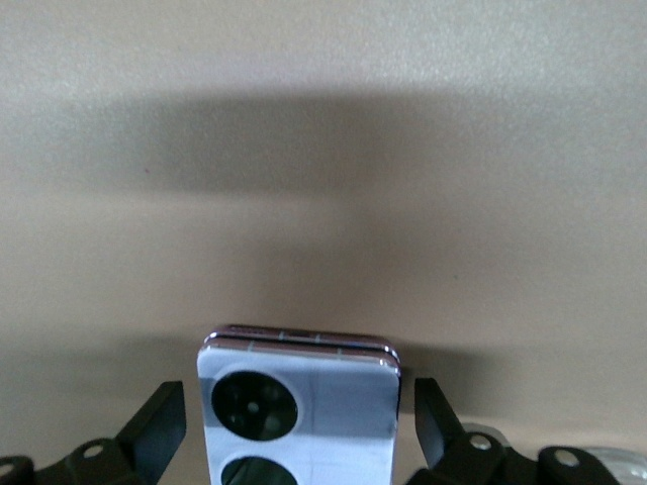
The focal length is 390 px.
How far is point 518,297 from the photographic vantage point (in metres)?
0.126

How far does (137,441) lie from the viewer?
0.371 feet

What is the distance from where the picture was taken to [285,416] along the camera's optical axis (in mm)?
137

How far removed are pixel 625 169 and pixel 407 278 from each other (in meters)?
0.069

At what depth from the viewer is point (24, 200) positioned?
13.9 cm

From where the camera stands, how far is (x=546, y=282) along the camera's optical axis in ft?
0.405

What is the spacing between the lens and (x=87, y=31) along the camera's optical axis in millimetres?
117

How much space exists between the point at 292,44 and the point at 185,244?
7.4cm

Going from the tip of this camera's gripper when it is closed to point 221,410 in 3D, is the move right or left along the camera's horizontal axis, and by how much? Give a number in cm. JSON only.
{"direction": "left", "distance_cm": 2.6}

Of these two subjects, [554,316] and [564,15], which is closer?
[564,15]

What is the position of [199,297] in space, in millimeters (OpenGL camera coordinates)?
(-46, -19, -142)

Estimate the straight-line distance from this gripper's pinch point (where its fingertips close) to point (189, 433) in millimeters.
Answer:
52

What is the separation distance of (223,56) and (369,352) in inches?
4.05

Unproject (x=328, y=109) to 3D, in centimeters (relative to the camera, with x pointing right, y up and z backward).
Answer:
(0.1, 4.0, -11.6)

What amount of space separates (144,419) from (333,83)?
0.116 meters

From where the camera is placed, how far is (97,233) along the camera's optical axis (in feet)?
0.458

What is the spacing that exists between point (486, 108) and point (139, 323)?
14.2 centimetres

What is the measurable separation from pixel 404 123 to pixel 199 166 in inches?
2.59

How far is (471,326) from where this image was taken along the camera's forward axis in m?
0.132

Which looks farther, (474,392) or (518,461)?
(474,392)

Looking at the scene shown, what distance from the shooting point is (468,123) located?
0.112 m

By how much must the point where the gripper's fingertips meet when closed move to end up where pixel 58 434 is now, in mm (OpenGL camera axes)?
(-111, -27, -12)

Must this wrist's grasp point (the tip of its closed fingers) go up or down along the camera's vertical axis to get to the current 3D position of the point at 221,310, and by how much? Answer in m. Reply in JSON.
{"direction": "up", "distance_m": 0.035}

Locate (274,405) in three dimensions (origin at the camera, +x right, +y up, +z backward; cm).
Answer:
(-1.8, -5.6, -13.6)
